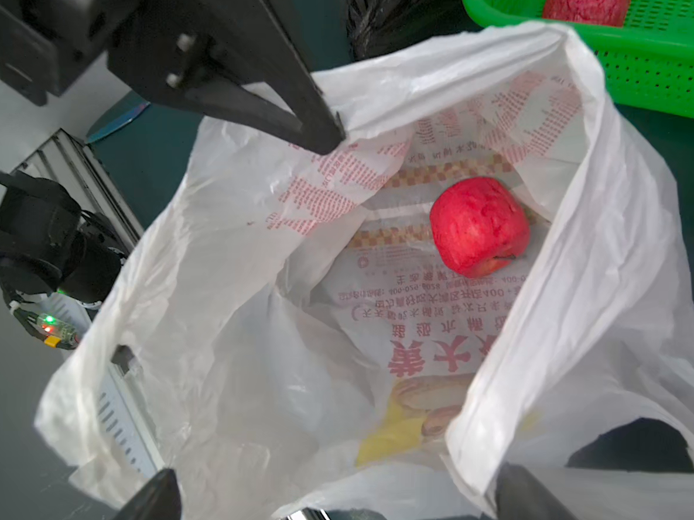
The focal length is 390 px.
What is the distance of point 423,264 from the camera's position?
33.3cm

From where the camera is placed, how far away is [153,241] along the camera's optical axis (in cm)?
15.7

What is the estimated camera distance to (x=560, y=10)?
15.27 inches

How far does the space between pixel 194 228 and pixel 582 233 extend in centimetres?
14.6

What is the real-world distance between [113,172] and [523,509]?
23.77 inches

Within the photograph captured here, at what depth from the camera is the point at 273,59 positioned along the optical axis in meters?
0.131

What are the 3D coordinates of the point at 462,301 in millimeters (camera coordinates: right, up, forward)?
(92, -32, 323)

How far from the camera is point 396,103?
0.155 m

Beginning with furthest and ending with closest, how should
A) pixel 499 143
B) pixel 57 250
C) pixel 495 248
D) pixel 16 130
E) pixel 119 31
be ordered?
pixel 16 130 > pixel 57 250 > pixel 495 248 > pixel 499 143 > pixel 119 31

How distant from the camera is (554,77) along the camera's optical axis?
0.167 m

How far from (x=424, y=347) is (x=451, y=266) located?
6.5cm

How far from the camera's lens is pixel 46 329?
1.364ft

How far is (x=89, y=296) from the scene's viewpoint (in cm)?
40.3

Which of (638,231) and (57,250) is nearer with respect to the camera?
(638,231)

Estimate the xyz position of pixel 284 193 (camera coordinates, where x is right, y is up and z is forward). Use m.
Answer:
(-0.031, 0.030, 0.194)

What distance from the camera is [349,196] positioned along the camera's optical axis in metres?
0.210

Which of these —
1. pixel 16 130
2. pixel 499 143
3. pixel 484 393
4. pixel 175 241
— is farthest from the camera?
pixel 16 130

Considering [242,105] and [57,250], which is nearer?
[242,105]

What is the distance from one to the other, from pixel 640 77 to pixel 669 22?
11.7 cm

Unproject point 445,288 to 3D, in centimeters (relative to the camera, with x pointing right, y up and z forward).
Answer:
(8.0, -2.2, 32.7)

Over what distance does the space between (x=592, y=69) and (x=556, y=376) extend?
0.311 feet

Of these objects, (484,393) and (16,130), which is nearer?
(484,393)

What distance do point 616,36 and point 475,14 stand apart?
0.110 metres
